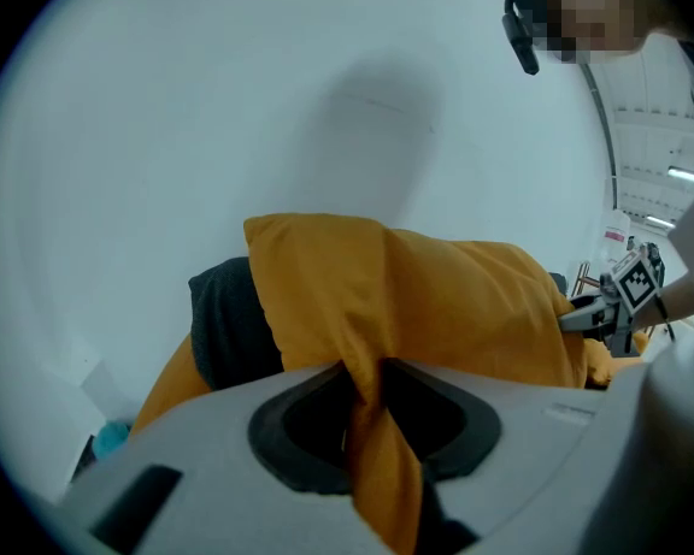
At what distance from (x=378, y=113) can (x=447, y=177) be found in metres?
0.179

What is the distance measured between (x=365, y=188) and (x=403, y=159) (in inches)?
3.51

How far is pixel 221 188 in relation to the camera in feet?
0.718

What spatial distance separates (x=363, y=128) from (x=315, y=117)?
7.7 cm

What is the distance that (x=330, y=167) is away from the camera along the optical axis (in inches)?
9.79

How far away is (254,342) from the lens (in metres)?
0.221

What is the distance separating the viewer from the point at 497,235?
1.266 ft

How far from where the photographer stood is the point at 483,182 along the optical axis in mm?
324

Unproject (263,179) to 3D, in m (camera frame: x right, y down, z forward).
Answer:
(-0.122, -0.138, 0.231)

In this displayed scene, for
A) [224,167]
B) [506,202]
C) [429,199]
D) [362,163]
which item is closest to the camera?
[224,167]

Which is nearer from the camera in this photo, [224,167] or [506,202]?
[224,167]

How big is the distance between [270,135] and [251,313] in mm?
249

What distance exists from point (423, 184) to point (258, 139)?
282 millimetres

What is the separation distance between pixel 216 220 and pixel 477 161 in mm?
517

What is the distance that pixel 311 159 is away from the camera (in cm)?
23.8

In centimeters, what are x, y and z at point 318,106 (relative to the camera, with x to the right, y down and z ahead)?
(-4.8, -25.6, 21.1)

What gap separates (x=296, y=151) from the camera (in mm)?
229

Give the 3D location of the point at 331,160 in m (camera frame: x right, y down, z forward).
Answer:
(-0.025, -0.176, 0.245)

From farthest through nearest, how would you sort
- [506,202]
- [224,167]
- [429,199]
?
[506,202], [429,199], [224,167]

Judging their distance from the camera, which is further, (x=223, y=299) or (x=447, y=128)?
(x=447, y=128)

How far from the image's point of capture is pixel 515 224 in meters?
0.396

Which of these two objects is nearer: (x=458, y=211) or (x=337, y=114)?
(x=337, y=114)

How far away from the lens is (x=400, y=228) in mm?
309
